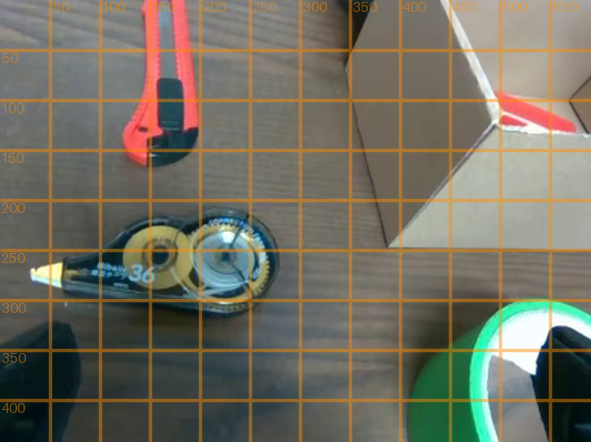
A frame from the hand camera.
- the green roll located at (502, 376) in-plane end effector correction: right: 10.1 centimeters / down: 13.1 centimeters
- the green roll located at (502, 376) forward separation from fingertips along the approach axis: 11.2 centimeters
